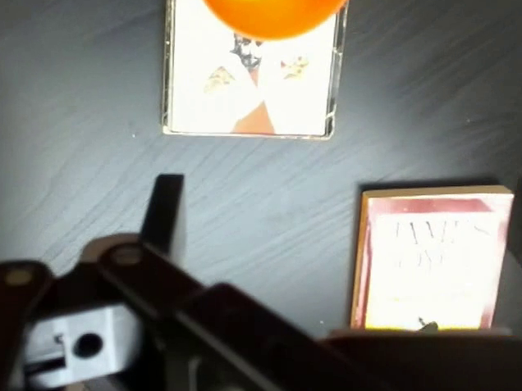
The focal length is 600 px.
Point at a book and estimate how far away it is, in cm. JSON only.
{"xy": [430, 237], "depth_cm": 42.3}
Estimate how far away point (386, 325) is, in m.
0.442
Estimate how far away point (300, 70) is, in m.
0.385
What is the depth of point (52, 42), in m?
0.360
